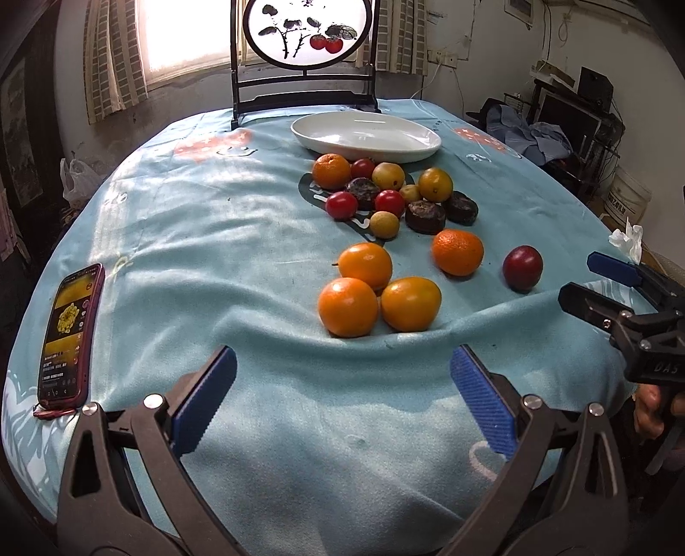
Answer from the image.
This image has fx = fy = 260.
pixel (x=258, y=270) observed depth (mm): 209
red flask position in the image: not in this picture
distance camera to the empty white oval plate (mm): 439
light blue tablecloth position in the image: (x=205, y=239)
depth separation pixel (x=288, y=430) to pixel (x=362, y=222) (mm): 146
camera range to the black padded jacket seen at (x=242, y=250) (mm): not visible
